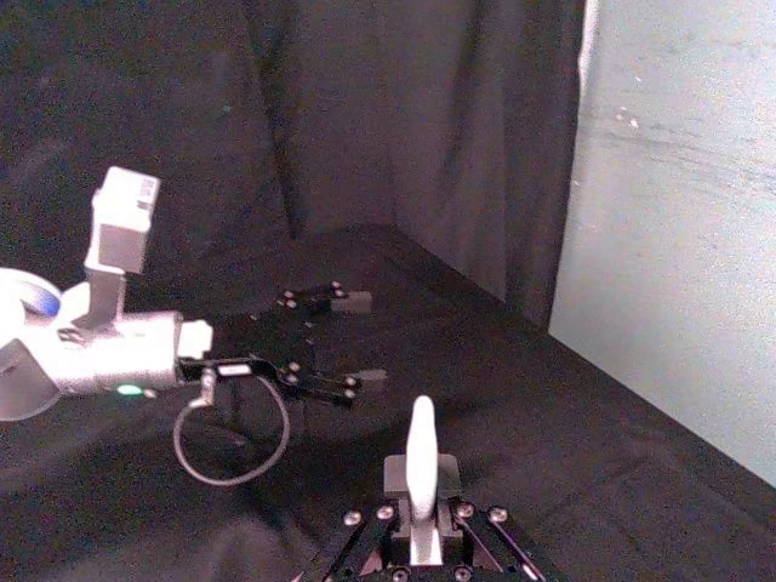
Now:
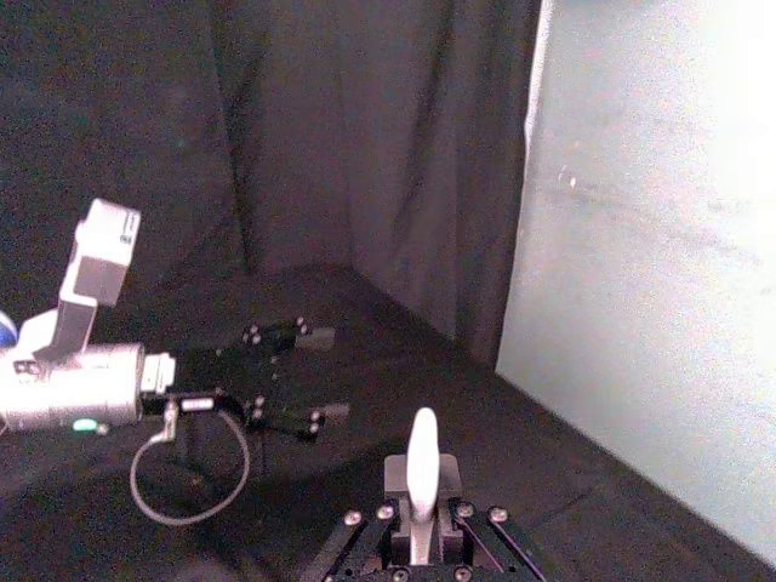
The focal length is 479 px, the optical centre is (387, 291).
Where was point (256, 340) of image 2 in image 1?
[291, 305]
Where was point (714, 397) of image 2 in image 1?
out of view
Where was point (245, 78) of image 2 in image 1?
[277, 33]
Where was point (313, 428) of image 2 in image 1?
[348, 394]
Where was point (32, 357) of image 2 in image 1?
[72, 325]
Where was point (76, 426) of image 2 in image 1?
[122, 390]
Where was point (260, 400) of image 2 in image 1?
[294, 366]
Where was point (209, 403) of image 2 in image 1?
[245, 368]
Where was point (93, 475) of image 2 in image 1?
[146, 436]
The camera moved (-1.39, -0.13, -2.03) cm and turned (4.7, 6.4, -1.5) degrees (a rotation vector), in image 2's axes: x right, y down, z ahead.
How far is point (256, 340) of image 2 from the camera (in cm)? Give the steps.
Match in image 1: (291, 305)
Lens distortion: small
With the camera's turn undone = (291, 305) rotated by (-4.7, -6.4, 1.5) degrees = (232, 342)
Disparity in x = 232 - 256 = -24 px
Pixels from centre = 232 - 387 = -155 px
Depth = (focal length * move right - pixels from centre * move ahead) / disparity = (479 * (-1.39) - (-155) * (-2.03)) / (-24) = (-665.81 - 314.65) / (-24) = -980.46 / (-24) = 40.9 cm
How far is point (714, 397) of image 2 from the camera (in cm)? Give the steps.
Match in image 1: out of view, so can't triangulate
Estimated depth: about 67.1 cm
